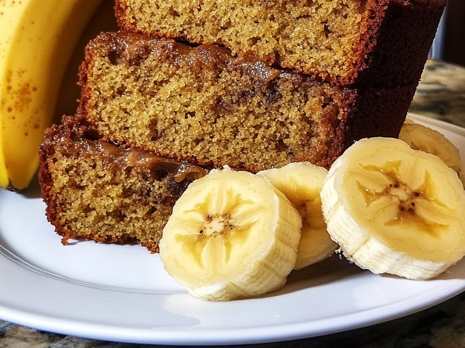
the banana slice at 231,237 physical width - 36 mm
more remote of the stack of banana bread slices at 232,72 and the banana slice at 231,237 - The stack of banana bread slices
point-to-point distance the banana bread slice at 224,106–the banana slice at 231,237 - 56 mm
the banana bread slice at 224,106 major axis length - 105 mm
